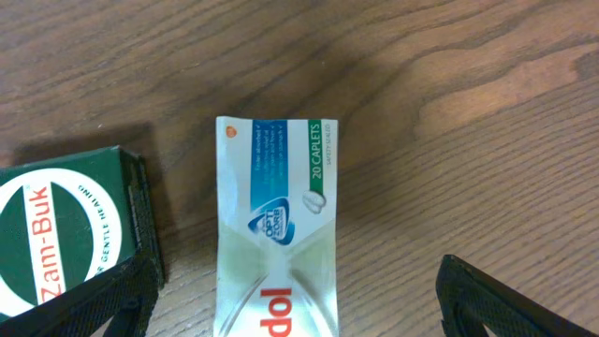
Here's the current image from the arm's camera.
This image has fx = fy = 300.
Q: What is the projected distance from the fingertips to the white pill box at 276,206 along the approach direction? [cm] Tell me briefly.
A: 2.8cm in the pointing direction.
Q: Tool frame: the white pill box at 276,206's up/down offset from the tool axis? [cm] Answer in a sentence.
A: That's 0.9cm up, gripper frame.
Q: What distance along the pointing axis separates the jaws from the green box at 65,233? [cm] Tell me briefly.
A: Around 2.1cm to go.
Q: If I want the fingers aimed exactly at the green box at 65,233, how do I shift them without going forward? [cm] Answer in a sentence.
A: Correction is 8.8cm to the left and 0.0cm up.
